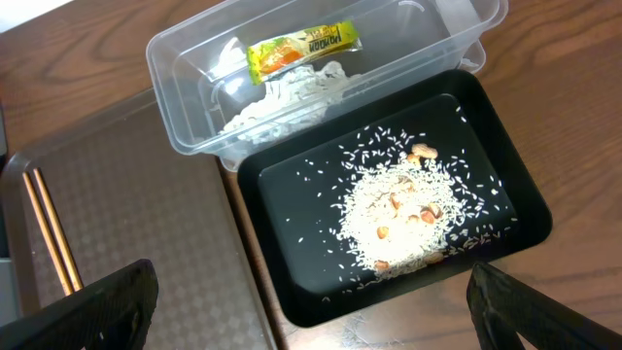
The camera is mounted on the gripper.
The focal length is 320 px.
How far away does pixel (337, 278) sit from the point where this was shot?
Around 346 mm
How far away does pixel (606, 194) sit from the point where this was shot?
Around 318 mm
How far away does pixel (548, 84) sit from the point where this was shot?
Around 344 mm
How far away does pixel (458, 297) sit from the point where this was shot?
Around 325 mm
How far away does pixel (372, 89) sit from the point where this was shot?
Around 311 mm
How far away does pixel (220, 183) sit from the point where this was shot?
Around 386 mm
